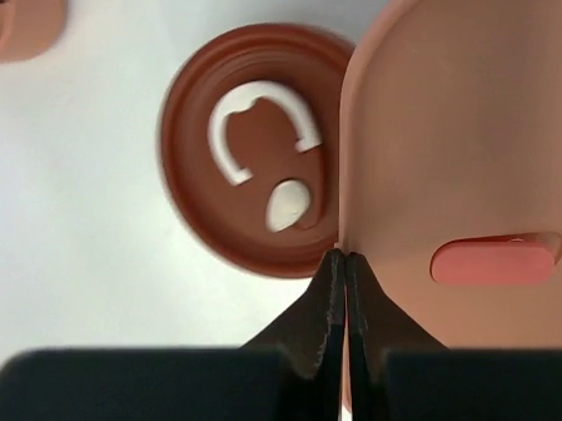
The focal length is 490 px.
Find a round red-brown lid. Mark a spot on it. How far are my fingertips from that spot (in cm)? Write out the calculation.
Where the fingertips would meet: pixel (345, 264), depth ≈ 14.9 cm
Round red-brown lid: pixel (219, 189), depth ≈ 22.8 cm
Ahead = object depth - fingertip depth = 22.8 - 14.9 = 7.9 cm
Right of the fingertips ≈ -6.0 cm
Down from the fingertips ≈ -2.4 cm
Straight-line distance = sqrt(ahead^2 + right^2 + down^2) = sqrt(7.9^2 + (-6.0)^2 + (-2.4)^2) = 10.2 cm
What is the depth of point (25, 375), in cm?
3.4
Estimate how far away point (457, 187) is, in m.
0.158
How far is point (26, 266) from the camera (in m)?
0.348
